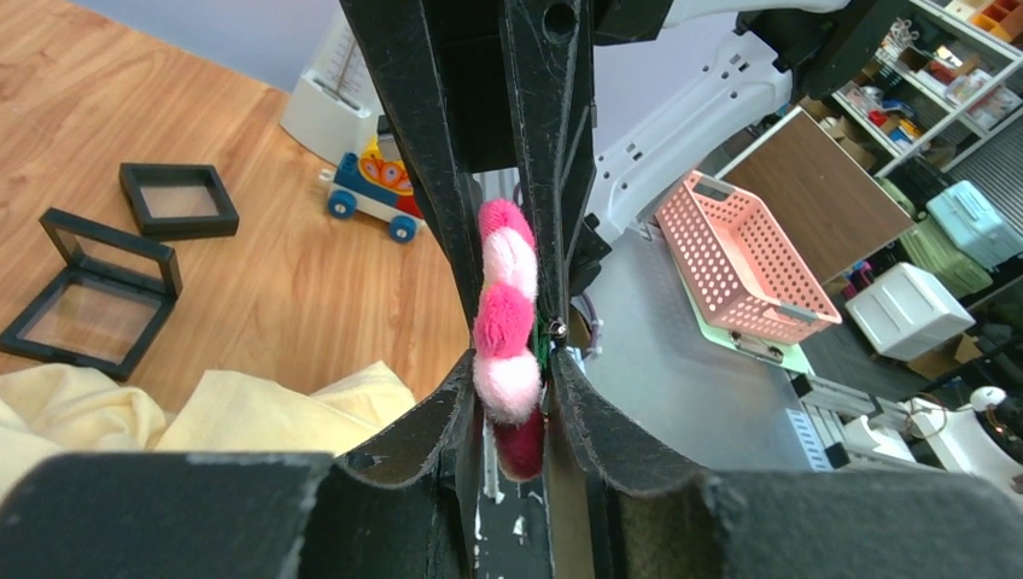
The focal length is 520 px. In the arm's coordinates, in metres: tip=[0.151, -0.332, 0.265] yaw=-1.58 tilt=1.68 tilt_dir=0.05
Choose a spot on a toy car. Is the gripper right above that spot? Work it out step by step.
Toy car: pixel (375, 194)
Where the gripper would land: (515, 355)
Gap right in the image ≈ -0.052 m
Gap up in the image ≈ 0.346 m
Image right, in the arm's axes = (cos(yaw), sin(yaw)) = (cos(-1.58), sin(-1.58)) = (-0.009, -1.000)
Image up, in the arm's axes = (-sin(yaw), cos(yaw)) = (1.000, -0.009)
Move = gap right × image right + gap up × image up = -0.052 × (-0.009, -1.000) + 0.346 × (1.000, -0.009) = (0.346, 0.049) m
Goal = tip + move = (0.151, -0.332) + (0.346, 0.049) = (0.497, -0.283) m
Length of the move = √(0.346² + 0.049²) = 0.349 m
Lined up (within 0.02 m)? 0.349 ≥ 0.02, so no
